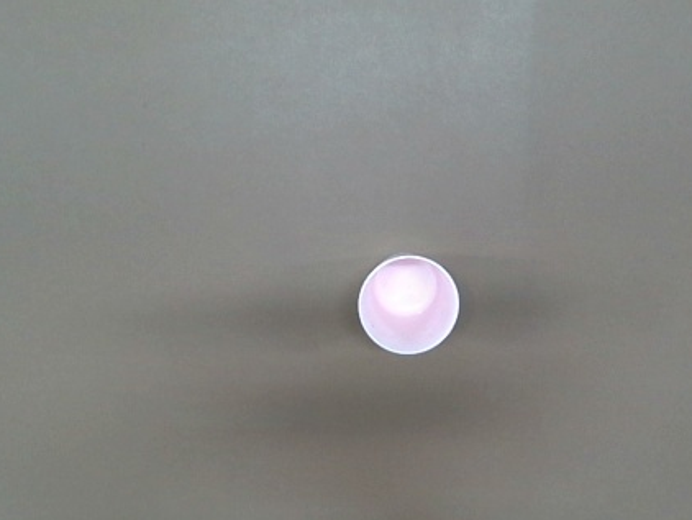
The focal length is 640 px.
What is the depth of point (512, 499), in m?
0.615
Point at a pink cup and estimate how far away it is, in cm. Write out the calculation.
Pixel: (409, 296)
Endpoints: (373, 340), (444, 270)
Size in pixels = √((444 − 373)² + (340 − 270)²) = 100 px
True size ≈ 8.6 cm
Distance from the camera = focal length × true size / size in pixels = 640 × 8.6 / 100 = 55.0 cm
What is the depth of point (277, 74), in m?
0.514
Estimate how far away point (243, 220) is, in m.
0.545
